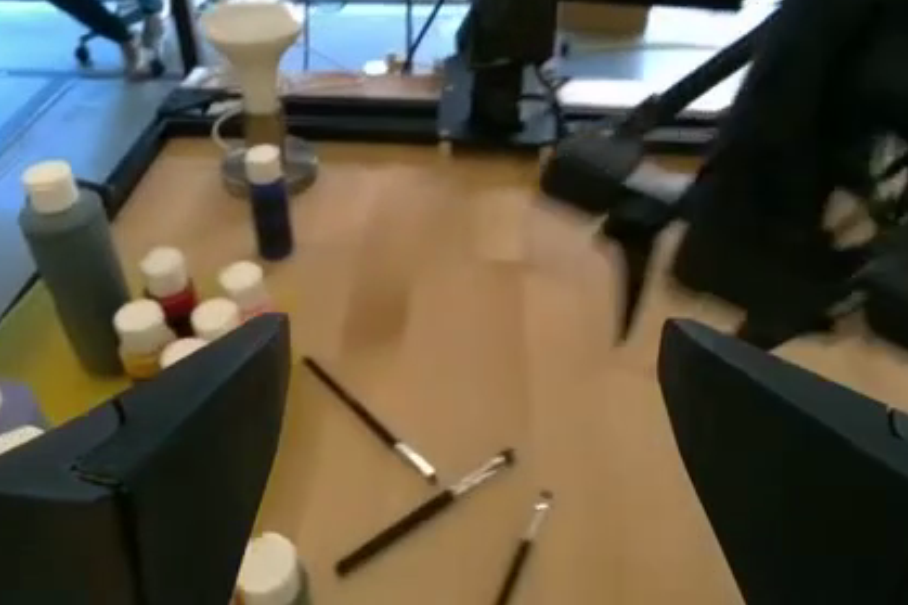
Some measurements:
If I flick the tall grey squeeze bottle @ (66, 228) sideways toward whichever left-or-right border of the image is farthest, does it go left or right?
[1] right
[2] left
1
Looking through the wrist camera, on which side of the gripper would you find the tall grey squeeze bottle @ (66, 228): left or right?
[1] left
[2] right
1
